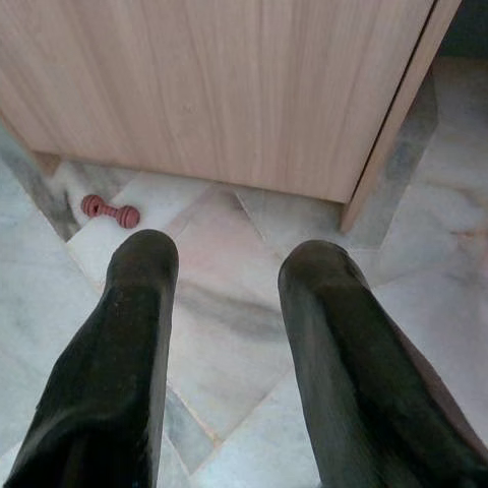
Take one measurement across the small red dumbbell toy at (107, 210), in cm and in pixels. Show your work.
Physical size ≈ 11.3 cm
Opposite edges: (82, 202), (140, 220)
Size in pixels = √((140 − 82)² + (220 − 202)²) = 61 px
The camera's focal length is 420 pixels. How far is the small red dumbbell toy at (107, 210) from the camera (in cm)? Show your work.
Depth = focal length × physical size ÷ size in pixels = 420 × 11.3 ÷ 61 = 77.8 cm
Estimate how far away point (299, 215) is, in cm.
71.3
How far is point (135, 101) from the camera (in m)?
0.528
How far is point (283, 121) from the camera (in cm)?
48.6
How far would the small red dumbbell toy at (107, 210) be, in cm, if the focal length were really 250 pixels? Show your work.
Depth = focal length × physical size ÷ size in pixels = 250 × 11.3 ÷ 61 = 46.3 cm
